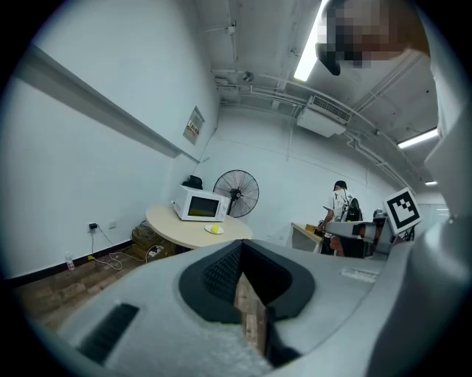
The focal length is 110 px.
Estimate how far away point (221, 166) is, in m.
2.362
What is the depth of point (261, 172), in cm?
229.7
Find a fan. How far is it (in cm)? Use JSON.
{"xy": [237, 185], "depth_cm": 182.8}
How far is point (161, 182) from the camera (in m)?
1.517
